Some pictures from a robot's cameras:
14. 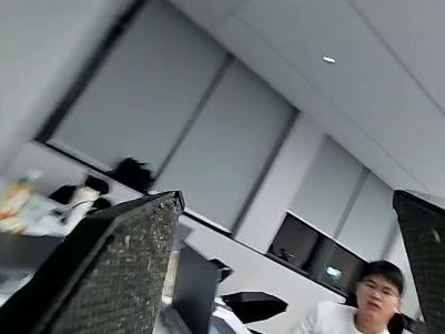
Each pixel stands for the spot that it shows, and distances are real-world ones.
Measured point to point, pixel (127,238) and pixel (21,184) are 1284 millimeters apart.
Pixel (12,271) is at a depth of 781 millimeters.
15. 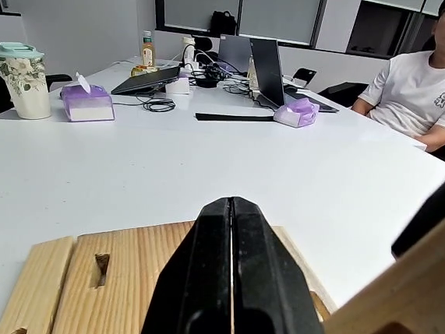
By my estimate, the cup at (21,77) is 515 millimeters from the camera.
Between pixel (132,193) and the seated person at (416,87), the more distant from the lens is the seated person at (416,87).
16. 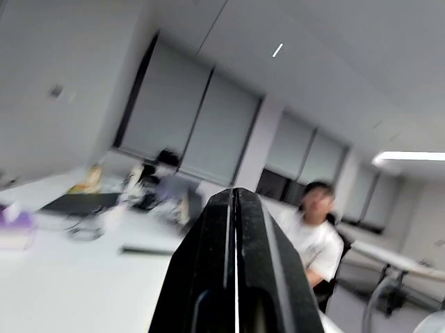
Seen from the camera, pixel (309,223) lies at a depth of 1303 millimeters.
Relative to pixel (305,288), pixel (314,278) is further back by 1111 millimeters.
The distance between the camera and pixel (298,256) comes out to 62 millimeters.
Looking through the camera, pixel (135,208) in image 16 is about 1160 millimeters away.
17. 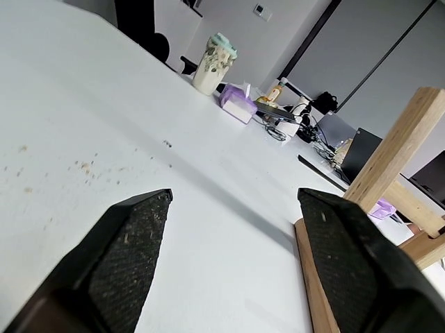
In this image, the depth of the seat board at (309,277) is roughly 232 millimeters.
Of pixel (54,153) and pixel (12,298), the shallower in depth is pixel (12,298).
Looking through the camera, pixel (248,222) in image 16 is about 68 millimeters away.
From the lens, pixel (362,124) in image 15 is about 862 millimeters away.
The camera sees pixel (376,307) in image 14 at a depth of 1213 millimeters.
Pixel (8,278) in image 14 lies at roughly 828 millimeters from the camera.
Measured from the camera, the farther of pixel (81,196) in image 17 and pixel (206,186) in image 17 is pixel (206,186) in image 17.
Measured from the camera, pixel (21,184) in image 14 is 1205 millimeters away.
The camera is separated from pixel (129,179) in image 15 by 378 millimeters.
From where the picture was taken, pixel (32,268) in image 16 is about 451 millimeters away.
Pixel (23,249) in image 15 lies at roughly 238 millimeters from the camera.
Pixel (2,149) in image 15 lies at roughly 421 millimeters from the camera.
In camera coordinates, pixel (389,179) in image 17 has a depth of 233 millimeters.
